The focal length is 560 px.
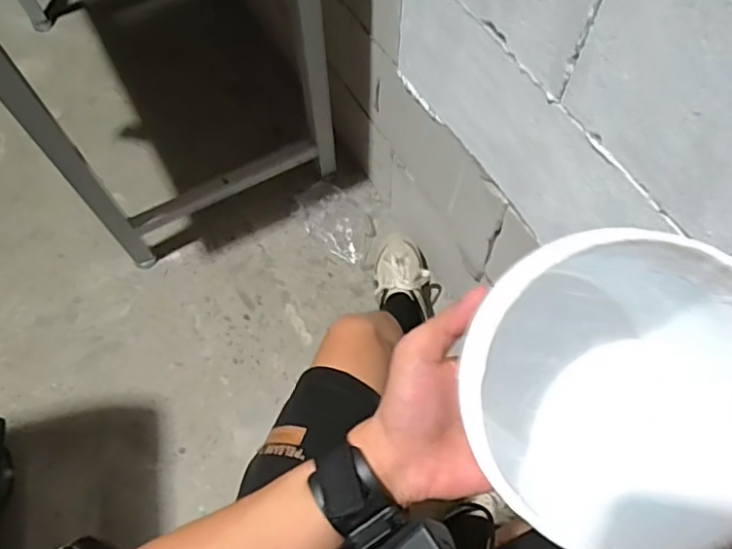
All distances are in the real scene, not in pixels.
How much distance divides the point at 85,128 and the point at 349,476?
43.18 inches

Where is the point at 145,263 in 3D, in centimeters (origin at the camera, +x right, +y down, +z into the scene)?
(-41.3, -2.1, 105.0)

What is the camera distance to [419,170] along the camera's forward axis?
0.956 meters

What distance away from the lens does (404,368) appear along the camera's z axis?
321 millimetres

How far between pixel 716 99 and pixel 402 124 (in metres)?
0.563

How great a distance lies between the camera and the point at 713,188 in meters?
0.458

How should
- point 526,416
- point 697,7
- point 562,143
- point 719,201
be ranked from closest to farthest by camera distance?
point 526,416, point 697,7, point 719,201, point 562,143

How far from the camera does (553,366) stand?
0.331 meters

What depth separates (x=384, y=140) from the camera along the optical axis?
102.9 cm

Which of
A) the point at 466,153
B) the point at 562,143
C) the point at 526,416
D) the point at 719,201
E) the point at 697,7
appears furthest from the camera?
the point at 466,153

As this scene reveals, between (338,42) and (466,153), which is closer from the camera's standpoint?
(466,153)

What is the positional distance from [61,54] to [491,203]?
1077 millimetres

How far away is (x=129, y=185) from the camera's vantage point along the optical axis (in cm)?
110.6

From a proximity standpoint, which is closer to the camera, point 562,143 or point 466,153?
point 562,143

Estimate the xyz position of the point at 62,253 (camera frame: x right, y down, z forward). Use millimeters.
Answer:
(-572, -40, 1055)

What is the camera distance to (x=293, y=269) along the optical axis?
1080mm

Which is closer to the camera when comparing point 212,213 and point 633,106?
point 633,106

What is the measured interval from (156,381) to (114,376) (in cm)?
6.9

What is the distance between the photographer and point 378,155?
1.085m

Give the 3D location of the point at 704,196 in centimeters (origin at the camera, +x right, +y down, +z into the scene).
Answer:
(28.3, -6.6, 46.9)

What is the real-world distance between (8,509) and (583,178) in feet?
3.089

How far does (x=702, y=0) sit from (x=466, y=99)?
1.150 ft

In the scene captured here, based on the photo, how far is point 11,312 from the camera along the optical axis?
95.7cm
